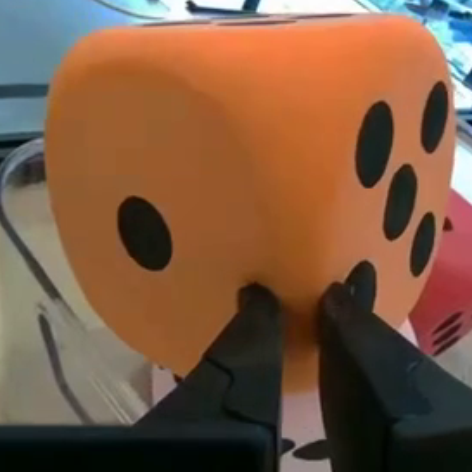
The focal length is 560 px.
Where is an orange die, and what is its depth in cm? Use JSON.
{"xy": [253, 158], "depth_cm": 9.5}
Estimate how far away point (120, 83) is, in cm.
10.6
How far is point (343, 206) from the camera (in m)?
0.104
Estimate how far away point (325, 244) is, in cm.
10.2
